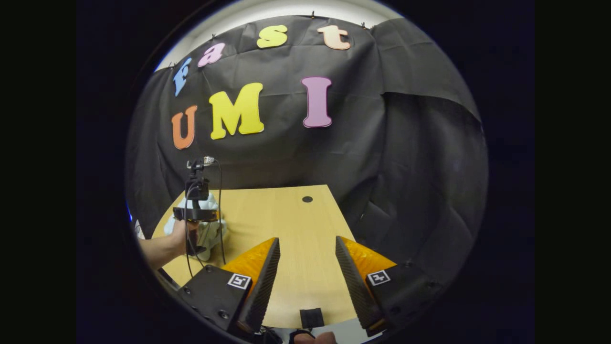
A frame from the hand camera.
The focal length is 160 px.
Prompt: If you measured from the camera, would the surface at (226, 198) or the surface at (354, 184) be closer?
[A] the surface at (354, 184)
[B] the surface at (226, 198)
Response: B

Prompt: how far between the surface at (222, 104) and the surface at (354, 184)
[A] 100 cm
[B] 203 cm
Response: A

Prompt: How far does the surface at (222, 104) lie from the point of view of this shot?
[A] 67 cm
[B] 95 cm
Response: A

Prompt: Find the depth of the surface at (337, 81).
[A] 32 cm
[B] 67 cm
Response: B

Prompt: Range to the surface at (213, 134)?
[A] 75 cm
[B] 49 cm
[C] 116 cm
Response: A

Prompt: How far is the surface at (330, 181) to the surface at (213, 134)?
[A] 372 cm
[B] 80 cm
[C] 172 cm
Response: B

Prompt: Straight-line distance, the surface at (224, 184) to the surface at (337, 81)?
[A] 363 cm
[B] 188 cm
[C] 97 cm
[D] 50 cm
Response: C

Prompt: Checking: how far is the surface at (330, 181) from my camera right now?
[A] 414 cm
[B] 202 cm
[C] 99 cm
Response: C

